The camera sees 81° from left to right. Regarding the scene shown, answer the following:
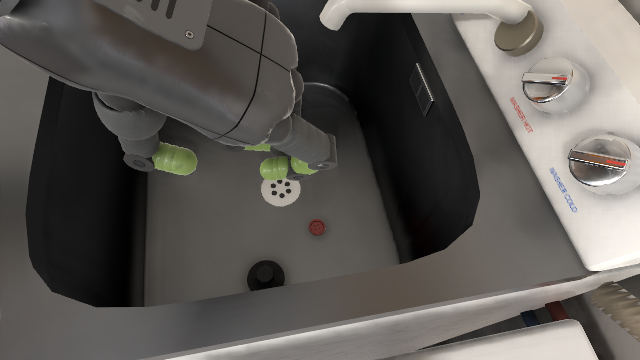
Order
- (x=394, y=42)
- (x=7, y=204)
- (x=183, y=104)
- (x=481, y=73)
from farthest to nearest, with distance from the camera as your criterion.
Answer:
(x=394, y=42)
(x=481, y=73)
(x=7, y=204)
(x=183, y=104)

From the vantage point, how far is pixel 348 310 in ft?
0.906

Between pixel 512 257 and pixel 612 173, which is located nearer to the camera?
pixel 612 173

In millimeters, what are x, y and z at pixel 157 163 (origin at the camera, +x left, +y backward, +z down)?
(92, -213, -9)

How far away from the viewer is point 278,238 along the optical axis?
0.602 m

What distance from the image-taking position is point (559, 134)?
336mm

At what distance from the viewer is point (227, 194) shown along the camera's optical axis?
0.634 m

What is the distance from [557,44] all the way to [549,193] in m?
0.140

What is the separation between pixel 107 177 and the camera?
47.1 cm

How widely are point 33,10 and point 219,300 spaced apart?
0.698 feet

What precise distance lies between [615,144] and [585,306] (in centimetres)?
29.8

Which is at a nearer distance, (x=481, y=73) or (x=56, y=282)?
(x=56, y=282)

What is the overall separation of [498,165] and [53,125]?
1.388 feet

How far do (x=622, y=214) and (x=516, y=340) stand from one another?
131 millimetres

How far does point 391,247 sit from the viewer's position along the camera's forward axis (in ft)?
1.998

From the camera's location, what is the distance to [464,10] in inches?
13.60

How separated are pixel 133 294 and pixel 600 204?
0.535 m

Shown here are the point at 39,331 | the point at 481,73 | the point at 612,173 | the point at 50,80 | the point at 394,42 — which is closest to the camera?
the point at 39,331

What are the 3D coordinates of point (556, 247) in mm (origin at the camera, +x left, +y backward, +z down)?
(-197, -314, 56)

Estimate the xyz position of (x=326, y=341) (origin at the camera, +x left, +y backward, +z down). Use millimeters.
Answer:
(-7, -378, 162)

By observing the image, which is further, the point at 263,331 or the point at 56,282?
the point at 56,282

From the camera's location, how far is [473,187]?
0.349m

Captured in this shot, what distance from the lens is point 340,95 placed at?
0.762 metres
